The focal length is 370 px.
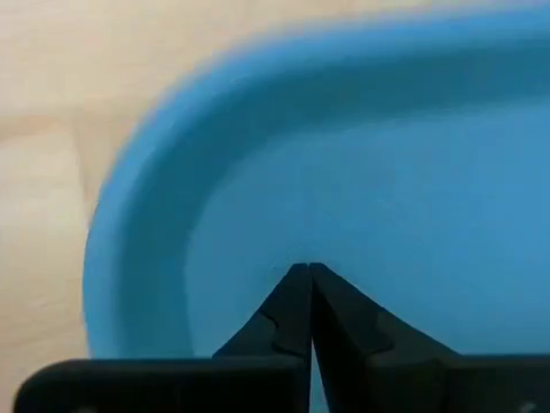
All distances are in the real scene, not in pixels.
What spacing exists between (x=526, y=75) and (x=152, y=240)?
130 mm

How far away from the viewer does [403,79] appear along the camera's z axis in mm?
116

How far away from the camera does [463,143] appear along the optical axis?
0.12 m

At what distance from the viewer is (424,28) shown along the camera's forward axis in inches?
4.36

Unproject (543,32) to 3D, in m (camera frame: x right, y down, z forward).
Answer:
(0.080, -0.052, 0.111)

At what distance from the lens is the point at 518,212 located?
12.6 centimetres

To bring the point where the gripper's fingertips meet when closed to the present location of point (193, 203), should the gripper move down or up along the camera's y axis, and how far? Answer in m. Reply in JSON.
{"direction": "up", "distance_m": 0.021}

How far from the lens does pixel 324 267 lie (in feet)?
0.34

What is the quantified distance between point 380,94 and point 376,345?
0.276 ft

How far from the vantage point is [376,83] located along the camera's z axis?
0.382 ft

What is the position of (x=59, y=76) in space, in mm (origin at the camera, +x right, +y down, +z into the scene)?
(-72, -43, 122)

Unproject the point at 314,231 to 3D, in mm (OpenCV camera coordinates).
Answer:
(13, 8, 124)

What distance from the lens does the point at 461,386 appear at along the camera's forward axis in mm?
35

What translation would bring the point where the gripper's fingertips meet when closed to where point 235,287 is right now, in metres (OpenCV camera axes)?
(-0.022, 0.007, 0.014)

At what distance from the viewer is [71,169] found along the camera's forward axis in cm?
12.3

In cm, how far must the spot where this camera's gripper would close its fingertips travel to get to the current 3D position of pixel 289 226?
2.0

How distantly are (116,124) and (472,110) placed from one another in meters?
0.12

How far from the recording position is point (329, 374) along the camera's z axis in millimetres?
82

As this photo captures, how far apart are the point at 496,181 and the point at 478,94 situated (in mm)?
30

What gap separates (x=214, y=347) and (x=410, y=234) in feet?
0.25

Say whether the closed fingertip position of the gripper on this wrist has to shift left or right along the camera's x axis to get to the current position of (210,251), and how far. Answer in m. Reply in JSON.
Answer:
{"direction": "left", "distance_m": 0.030}

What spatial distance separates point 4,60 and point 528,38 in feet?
0.55
